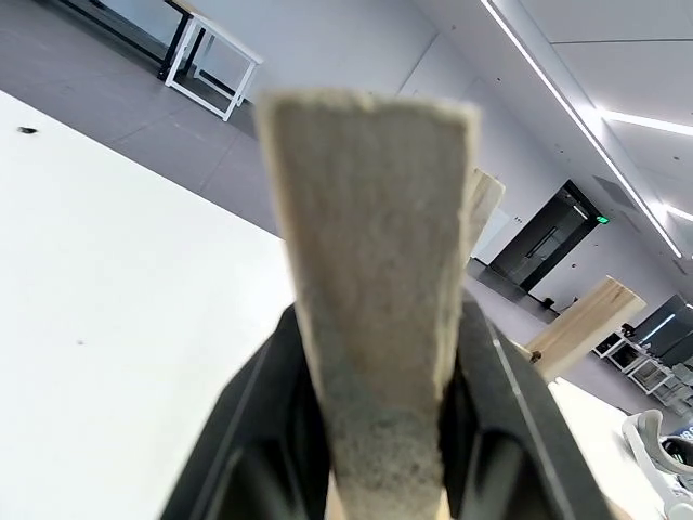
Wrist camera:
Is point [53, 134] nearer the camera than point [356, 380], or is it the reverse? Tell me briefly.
Pretty sure it's point [356, 380].
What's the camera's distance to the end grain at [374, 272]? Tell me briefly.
About 54 mm.
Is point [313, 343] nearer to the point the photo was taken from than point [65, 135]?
Yes.
